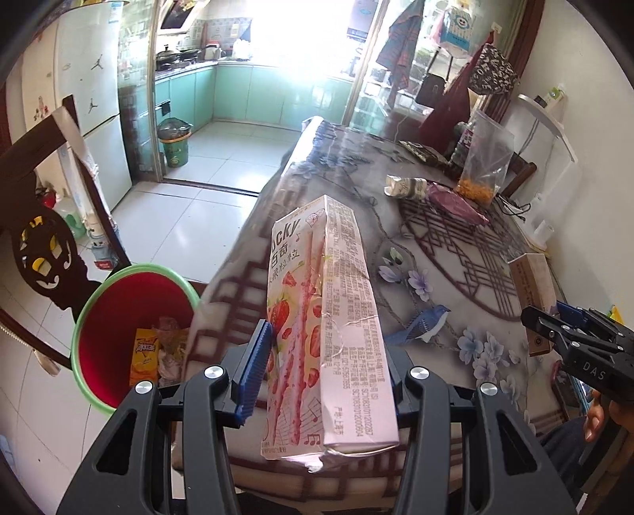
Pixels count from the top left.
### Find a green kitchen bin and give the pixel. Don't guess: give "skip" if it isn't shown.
x=174, y=143

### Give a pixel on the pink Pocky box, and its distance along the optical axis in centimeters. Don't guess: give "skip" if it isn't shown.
x=329, y=324, 9.0 cm

